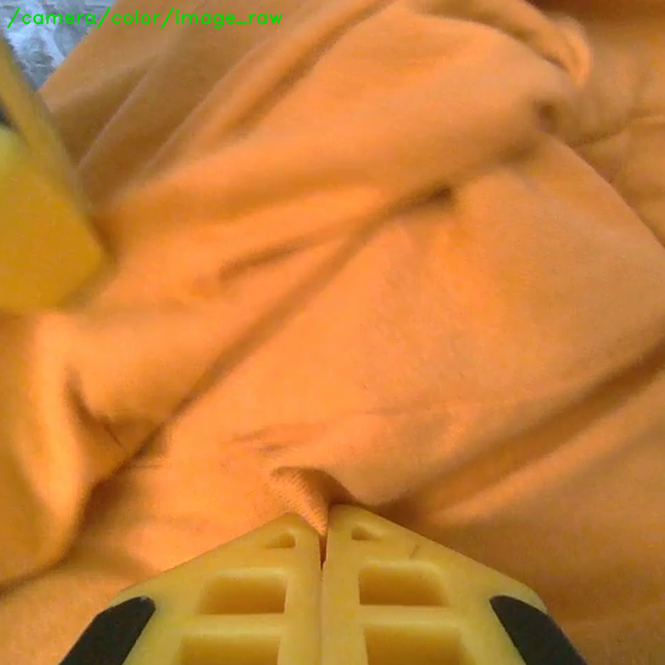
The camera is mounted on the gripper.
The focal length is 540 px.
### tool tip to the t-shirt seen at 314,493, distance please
0.010 m.

